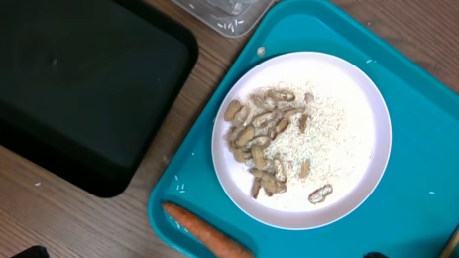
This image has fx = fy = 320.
Q1. Taking max over x of the image's centre point and the black tray at (17,79), which would be picked, the centre or the object?
A1. the centre

Q2. Sorting detections by x descending, would the black tray at (17,79) come after or before an object sitting exactly at the image centre?
A2. after

